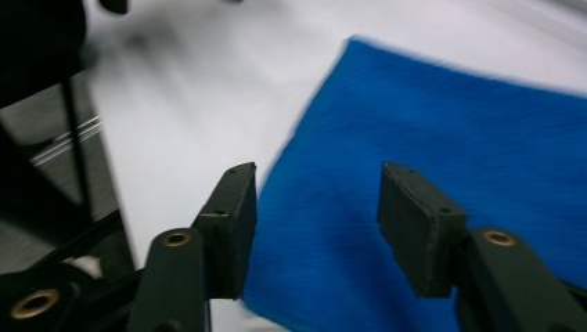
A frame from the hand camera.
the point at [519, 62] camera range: 186 millimeters.
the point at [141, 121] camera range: 217 millimeters.
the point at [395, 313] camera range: 114 millimeters.
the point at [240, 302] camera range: 135 millimeters.
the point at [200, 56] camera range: 244 millimeters.
